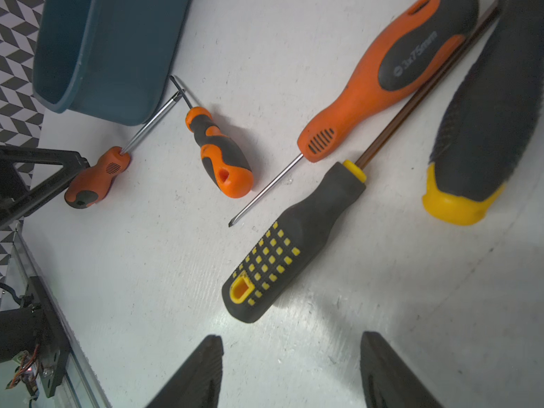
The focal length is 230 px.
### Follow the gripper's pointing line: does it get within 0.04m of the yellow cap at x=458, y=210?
no

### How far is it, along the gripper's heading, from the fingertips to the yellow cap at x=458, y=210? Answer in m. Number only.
0.009

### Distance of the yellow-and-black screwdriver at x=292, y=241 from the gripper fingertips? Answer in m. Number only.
0.039

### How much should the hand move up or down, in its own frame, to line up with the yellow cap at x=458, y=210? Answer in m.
up: 0.052

